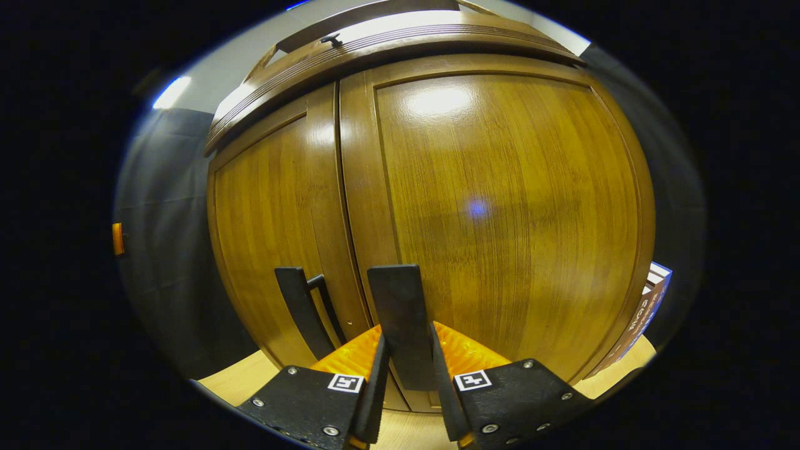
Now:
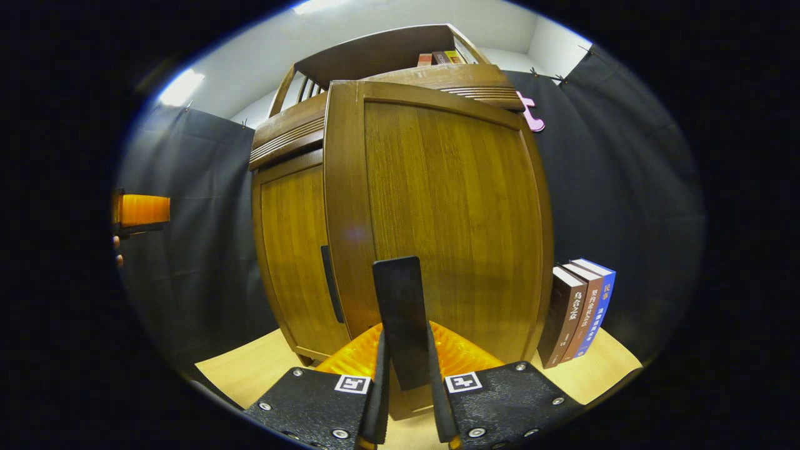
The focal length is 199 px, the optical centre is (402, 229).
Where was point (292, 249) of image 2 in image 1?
[251, 259]
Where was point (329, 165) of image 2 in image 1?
moved
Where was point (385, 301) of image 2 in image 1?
moved
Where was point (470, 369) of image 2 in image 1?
on the gripper
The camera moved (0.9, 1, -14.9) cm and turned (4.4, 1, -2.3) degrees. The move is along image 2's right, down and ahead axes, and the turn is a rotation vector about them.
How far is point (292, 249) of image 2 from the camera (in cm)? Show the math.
In image 1: (251, 259)
Lens distortion: too large to triangulate
Depth by eye ≈ 35.0 cm
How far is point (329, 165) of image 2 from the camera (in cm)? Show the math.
In image 1: it moved, so can't triangulate
Depth by eye ≈ 16.1 cm
